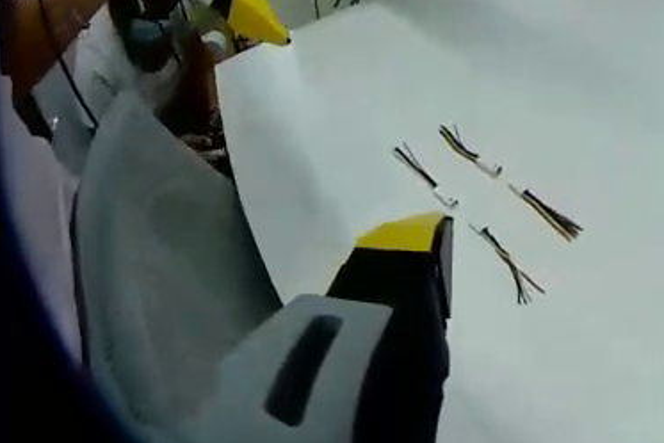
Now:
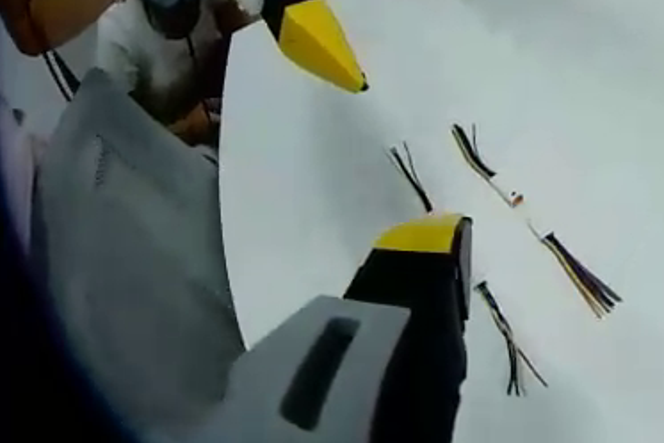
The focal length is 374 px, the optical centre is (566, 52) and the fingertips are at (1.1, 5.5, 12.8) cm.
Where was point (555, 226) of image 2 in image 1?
[528, 186]
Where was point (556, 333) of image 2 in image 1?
[542, 255]
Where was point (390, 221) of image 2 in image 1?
[389, 210]
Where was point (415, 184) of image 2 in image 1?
[419, 169]
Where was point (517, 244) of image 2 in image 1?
[502, 202]
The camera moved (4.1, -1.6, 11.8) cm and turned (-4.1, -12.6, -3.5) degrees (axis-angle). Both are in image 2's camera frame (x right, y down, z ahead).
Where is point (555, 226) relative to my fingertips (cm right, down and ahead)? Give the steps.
Match in image 1: (528, 186)
Lens distortion: too large to triangulate
Depth by eye ≈ 24.1 cm
Right of the camera ≈ -0.7 cm
Down from the camera ≈ 12.2 cm
Offset = (right, down, depth) - fingertips = (-0.7, 12.2, 24.1) - (1.1, 5.5, 12.8) = (-1.8, 6.7, 11.3) cm
Is that point where the fingertips would close? no
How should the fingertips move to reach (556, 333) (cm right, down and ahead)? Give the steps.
Match in image 1: (542, 255)
Lens distortion: too large to triangulate
Depth by eye ≈ 17.9 cm
Right of the camera ≈ -0.6 cm
Down from the camera ≈ 17.0 cm
Offset = (right, down, depth) - fingertips = (-0.6, 17.0, 17.9) - (1.1, 5.5, 12.8) = (-1.7, 11.5, 5.1) cm
Is that point where the fingertips would close? no
